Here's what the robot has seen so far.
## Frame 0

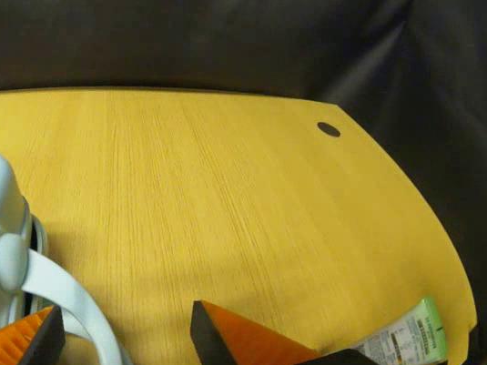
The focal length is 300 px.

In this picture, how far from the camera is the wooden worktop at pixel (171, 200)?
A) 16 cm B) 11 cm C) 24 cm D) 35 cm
D) 35 cm
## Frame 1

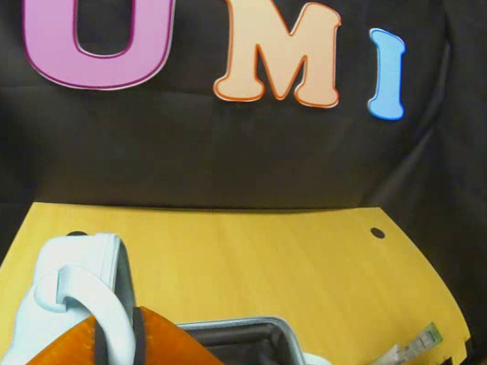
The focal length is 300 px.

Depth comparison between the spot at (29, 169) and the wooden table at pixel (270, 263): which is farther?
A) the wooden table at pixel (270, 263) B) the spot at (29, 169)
A) the wooden table at pixel (270, 263)
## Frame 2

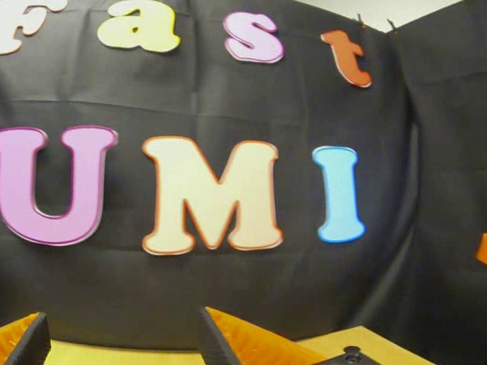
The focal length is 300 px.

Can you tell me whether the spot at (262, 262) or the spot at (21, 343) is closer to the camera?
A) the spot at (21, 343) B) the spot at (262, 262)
A) the spot at (21, 343)
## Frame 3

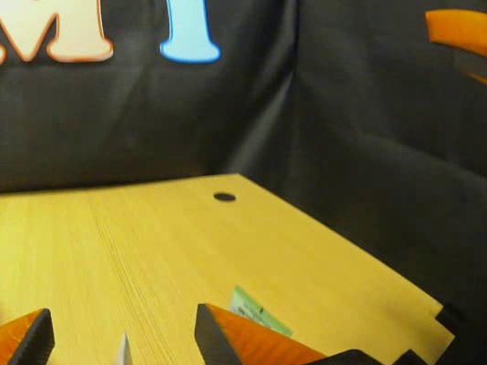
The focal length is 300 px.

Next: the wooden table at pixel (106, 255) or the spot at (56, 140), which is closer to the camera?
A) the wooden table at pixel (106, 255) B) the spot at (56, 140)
A) the wooden table at pixel (106, 255)
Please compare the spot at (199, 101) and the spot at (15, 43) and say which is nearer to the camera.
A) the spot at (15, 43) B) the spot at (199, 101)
A) the spot at (15, 43)
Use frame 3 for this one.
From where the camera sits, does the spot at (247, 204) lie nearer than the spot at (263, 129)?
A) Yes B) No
A) Yes
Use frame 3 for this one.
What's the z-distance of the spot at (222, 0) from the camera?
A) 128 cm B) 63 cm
B) 63 cm
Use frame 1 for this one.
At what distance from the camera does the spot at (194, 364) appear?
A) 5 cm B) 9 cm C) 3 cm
B) 9 cm
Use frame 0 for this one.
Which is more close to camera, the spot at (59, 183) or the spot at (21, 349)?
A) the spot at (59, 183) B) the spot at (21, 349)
B) the spot at (21, 349)
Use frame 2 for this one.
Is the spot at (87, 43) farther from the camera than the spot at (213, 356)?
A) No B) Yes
B) Yes
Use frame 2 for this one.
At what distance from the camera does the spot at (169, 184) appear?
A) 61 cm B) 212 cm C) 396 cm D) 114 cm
A) 61 cm
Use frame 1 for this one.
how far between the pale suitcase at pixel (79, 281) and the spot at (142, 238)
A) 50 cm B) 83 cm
A) 50 cm
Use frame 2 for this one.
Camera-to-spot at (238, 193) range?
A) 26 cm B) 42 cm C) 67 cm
C) 67 cm
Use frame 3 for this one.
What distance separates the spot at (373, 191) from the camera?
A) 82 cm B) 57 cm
A) 82 cm
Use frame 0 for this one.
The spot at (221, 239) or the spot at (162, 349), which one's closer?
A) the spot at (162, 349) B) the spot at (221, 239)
A) the spot at (162, 349)
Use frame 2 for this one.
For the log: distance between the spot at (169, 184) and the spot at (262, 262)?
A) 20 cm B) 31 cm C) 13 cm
B) 31 cm
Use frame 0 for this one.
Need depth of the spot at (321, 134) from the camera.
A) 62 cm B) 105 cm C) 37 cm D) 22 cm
A) 62 cm
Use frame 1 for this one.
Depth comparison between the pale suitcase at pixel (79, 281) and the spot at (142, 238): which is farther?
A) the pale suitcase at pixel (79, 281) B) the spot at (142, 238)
B) the spot at (142, 238)
